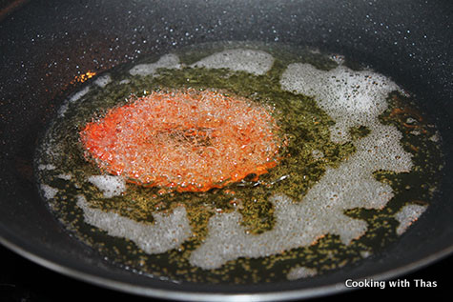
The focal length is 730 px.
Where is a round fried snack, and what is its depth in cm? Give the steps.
Position in the image: (185, 140)
Opposite edges: (82, 142), (280, 138)
Apparent size = √((280 − 82)² + (142 − 138)²) = 198 px
Physical size ≈ 8.5 cm
Depth = focal length × physical size ÷ apparent size = 730 × 8.5 ÷ 198 = 31.3 cm
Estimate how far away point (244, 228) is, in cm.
27.5
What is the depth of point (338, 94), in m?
0.342
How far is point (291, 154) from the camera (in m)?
0.308
